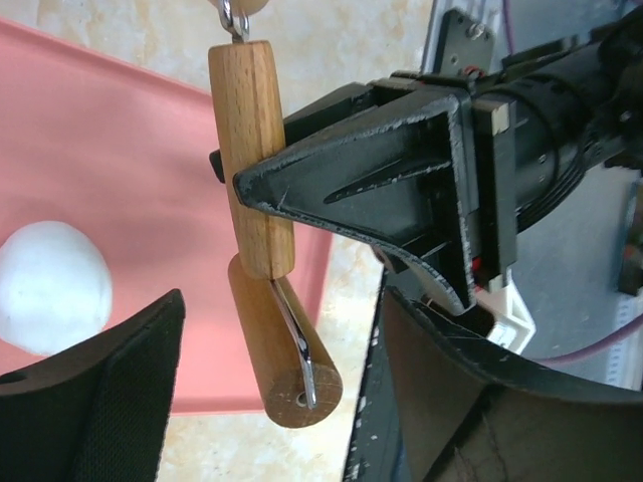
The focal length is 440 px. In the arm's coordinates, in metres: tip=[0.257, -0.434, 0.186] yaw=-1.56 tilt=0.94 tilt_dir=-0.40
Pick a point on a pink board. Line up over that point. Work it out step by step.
Pink board: at (16, 131)
Going straight down, the gripper lands at: (244, 284)
Offset right in the picture ≈ -0.087 m
Offset up in the picture ≈ 0.078 m
Picture right, in the arm's axes = (cos(yaw), sin(yaw)) = (cos(-1.56), sin(-1.56)) = (0.011, -1.000)
Picture up, in the arm's axes = (-sin(yaw), cos(yaw)) = (1.000, 0.011)
Move = offset right × picture right + offset up × picture up = -0.087 × (0.011, -1.000) + 0.078 × (1.000, 0.011) = (0.077, 0.088) m
New position = tip + move = (0.257, -0.434) + (0.077, 0.088) = (0.334, -0.346) m
Length of the move = √(0.077² + 0.088²) = 0.117 m
Lined up to begin with (within 0.02 m)? 0.117 ≥ 0.02, so no
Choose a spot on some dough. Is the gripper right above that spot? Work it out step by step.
Dough: at (45, 281)
Going straight down, the gripper lands at: (244, 284)
Offset right in the picture ≈ -0.074 m
Offset up in the picture ≈ -0.006 m
Picture right, in the arm's axes = (cos(yaw), sin(yaw)) = (cos(-1.56), sin(-1.56)) = (0.011, -1.000)
Picture up, in the arm's axes = (-sin(yaw), cos(yaw)) = (1.000, 0.011)
Move = offset right × picture right + offset up × picture up = -0.074 × (0.011, -1.000) + (-0.006) × (1.000, 0.011) = (-0.007, 0.074) m
New position = tip + move = (0.257, -0.434) + (-0.007, 0.074) = (0.250, -0.360) m
Length of the move = √((-0.007)² + 0.074²) = 0.074 m
Lined up (within 0.02 m)? 0.074 ≥ 0.02, so no
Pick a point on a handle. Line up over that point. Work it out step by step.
Handle: at (273, 353)
Going straight down, the gripper lands at: (244, 284)
Offset right in the picture ≈ 0.000 m
Offset up in the picture ≈ -0.022 m
Picture right, in the arm's axes = (cos(yaw), sin(yaw)) = (cos(-1.56), sin(-1.56)) = (0.011, -1.000)
Picture up, in the arm's axes = (-sin(yaw), cos(yaw)) = (1.000, 0.011)
Move = offset right × picture right + offset up × picture up = 0.000 × (0.011, -1.000) + (-0.022) × (1.000, 0.011) = (-0.022, 0.000) m
New position = tip + move = (0.257, -0.434) + (-0.022, 0.000) = (0.235, -0.434) m
Length of the move = √((-0.022)² + 0.000²) = 0.022 m
Lined up to begin with (within 0.02 m)? 0.022 ≥ 0.02, so no
